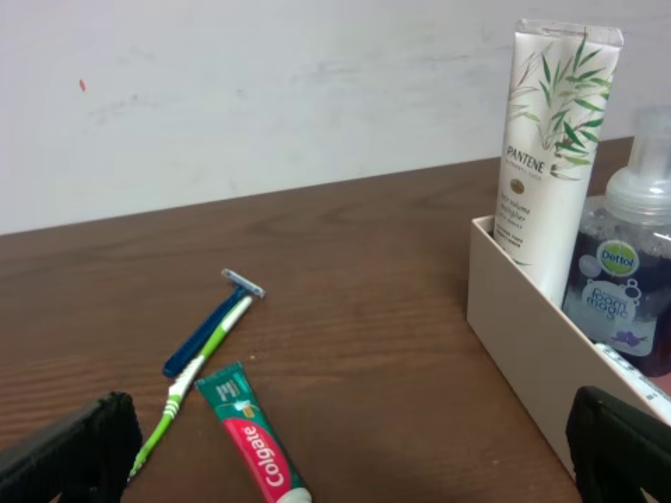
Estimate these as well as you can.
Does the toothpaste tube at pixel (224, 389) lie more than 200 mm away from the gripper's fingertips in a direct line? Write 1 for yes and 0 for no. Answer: 1
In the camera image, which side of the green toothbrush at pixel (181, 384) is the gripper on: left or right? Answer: right
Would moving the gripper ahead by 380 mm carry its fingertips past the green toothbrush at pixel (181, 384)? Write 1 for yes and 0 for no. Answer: 1
